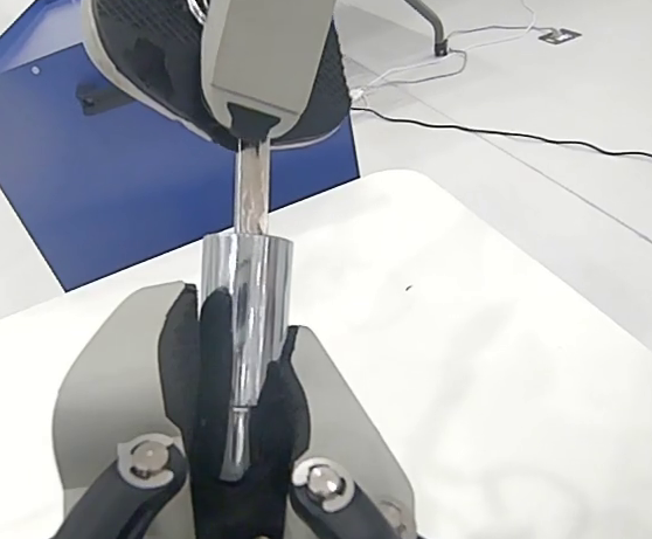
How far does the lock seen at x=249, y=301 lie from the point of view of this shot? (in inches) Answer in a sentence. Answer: From the viewpoint of this photo, the lock seen at x=249, y=301 is 4.3 inches away.
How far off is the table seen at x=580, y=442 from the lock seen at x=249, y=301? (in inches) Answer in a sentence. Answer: Measured point to point, the lock seen at x=249, y=301 and the table seen at x=580, y=442 are 11.9 inches apart.
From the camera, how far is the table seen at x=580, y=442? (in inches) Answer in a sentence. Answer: The estimated depth of the table seen at x=580, y=442 from the camera is 13.5 inches.
